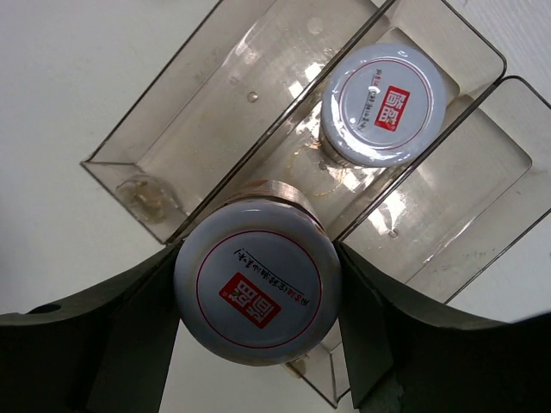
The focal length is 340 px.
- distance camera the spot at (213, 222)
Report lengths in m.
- ~0.114 m
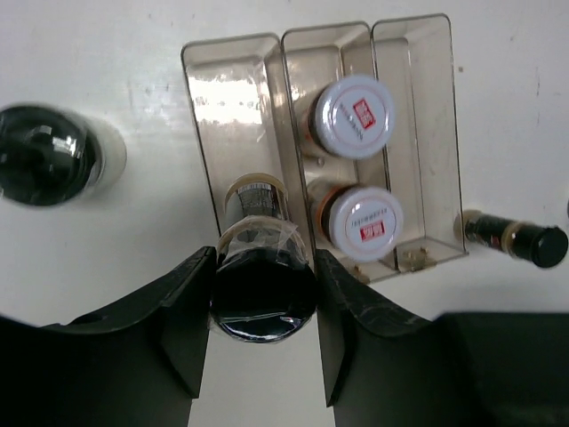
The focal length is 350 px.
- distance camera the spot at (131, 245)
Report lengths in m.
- ~0.333 m
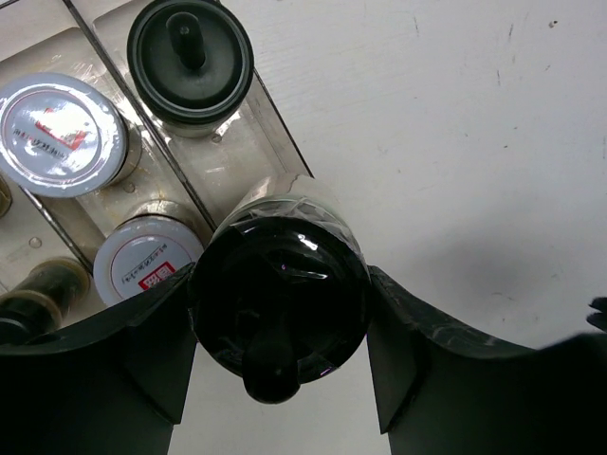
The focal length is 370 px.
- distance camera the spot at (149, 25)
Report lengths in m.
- ~0.173 m
